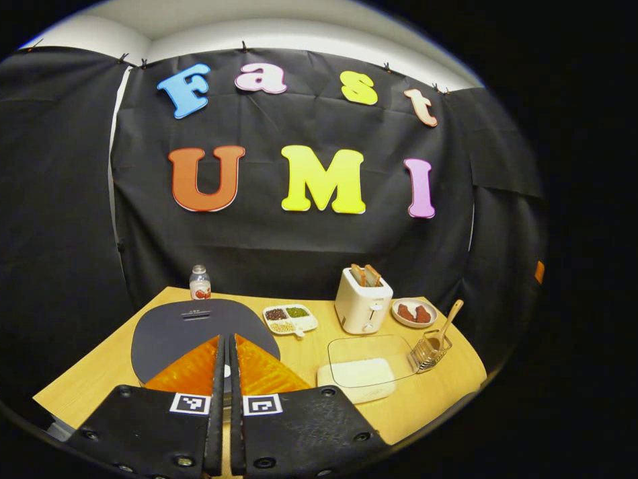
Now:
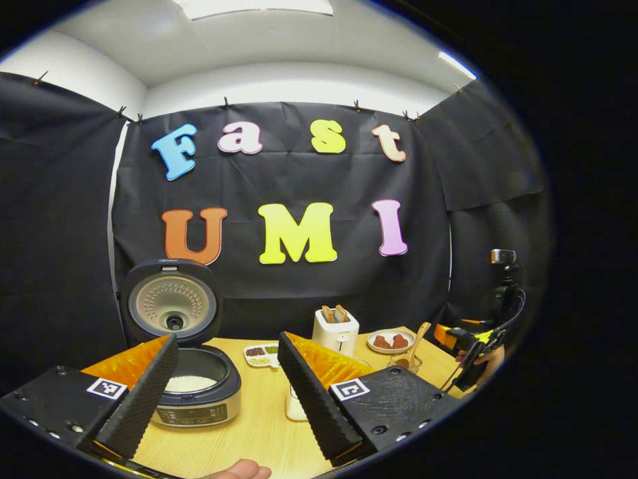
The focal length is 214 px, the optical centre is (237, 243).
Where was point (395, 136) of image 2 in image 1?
[427, 102]
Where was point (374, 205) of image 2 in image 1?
[405, 162]
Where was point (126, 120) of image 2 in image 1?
[128, 66]
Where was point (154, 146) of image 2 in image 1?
[161, 86]
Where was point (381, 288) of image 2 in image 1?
[405, 251]
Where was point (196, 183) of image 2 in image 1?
[209, 120]
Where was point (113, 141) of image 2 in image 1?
[113, 86]
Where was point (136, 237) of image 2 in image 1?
[138, 180]
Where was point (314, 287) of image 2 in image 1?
[338, 241]
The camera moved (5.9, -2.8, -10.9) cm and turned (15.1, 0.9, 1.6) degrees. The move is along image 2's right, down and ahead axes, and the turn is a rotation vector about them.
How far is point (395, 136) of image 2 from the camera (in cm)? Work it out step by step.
Same point in image 1: (427, 102)
Lens distortion: too large to triangulate
Depth ≈ 81.9 cm
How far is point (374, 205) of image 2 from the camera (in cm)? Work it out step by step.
Same point in image 1: (405, 162)
Lens distortion: too large to triangulate
Depth ≈ 84.3 cm
